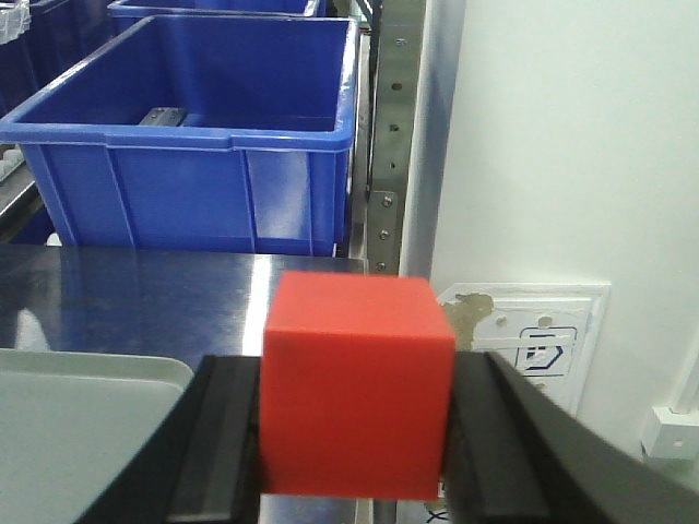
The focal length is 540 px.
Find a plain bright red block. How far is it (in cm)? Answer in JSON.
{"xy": [357, 357], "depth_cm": 9.1}
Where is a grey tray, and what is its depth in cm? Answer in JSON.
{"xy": [79, 412], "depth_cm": 37.8}
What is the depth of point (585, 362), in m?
0.917
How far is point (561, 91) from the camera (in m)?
0.692
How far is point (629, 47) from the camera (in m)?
0.664
